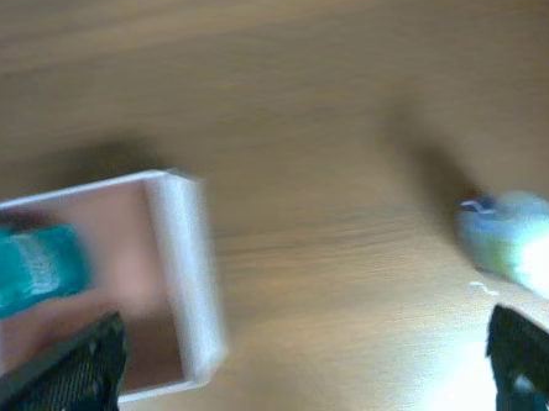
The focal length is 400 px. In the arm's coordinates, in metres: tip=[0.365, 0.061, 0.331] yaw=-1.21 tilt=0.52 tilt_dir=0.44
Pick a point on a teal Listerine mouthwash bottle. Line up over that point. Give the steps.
Teal Listerine mouthwash bottle: at (5, 269)
Where the gripper would land: (307, 248)
Error right in the picture ≈ -0.240 m
Error up in the picture ≈ -0.013 m
Picture right, in the arm's axes = (cos(yaw), sin(yaw)) = (cos(-1.21), sin(-1.21)) = (0.353, -0.936)
Picture up, in the arm's axes = (-sin(yaw), cos(yaw)) = (0.936, 0.353)
Move = error right · picture right + error up · picture up = -0.240 · (0.353, -0.936) + (-0.013) · (0.936, 0.353) = (-0.097, 0.220) m
Target = tip + move = (0.365, 0.061) + (-0.097, 0.220) = (0.268, 0.281) m
Distance to move = √((-0.097)² + 0.220²) = 0.240 m
Lined up before moving (within 0.02 m)? 0.240 ≥ 0.02, so no
